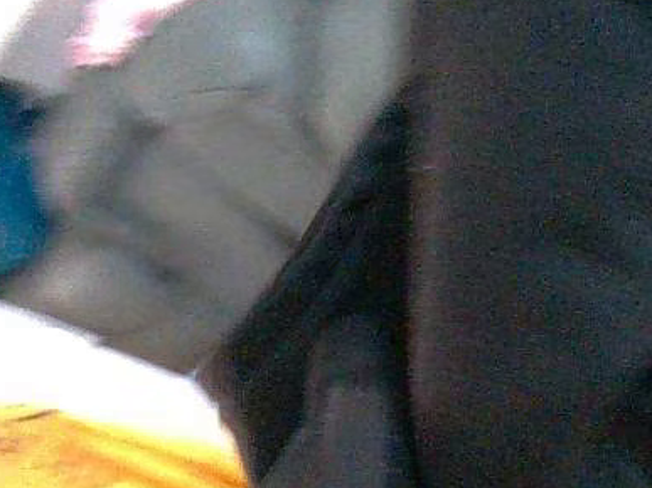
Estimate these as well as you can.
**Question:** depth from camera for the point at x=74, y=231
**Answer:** ~39.6 inches.

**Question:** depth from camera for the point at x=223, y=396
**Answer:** ~4.3 inches.

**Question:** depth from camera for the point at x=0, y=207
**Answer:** ~38.8 inches.

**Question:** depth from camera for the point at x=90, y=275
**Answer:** ~40.4 inches.

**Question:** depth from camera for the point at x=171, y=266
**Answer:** ~41.4 inches.

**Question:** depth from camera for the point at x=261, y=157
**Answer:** ~35.2 inches.

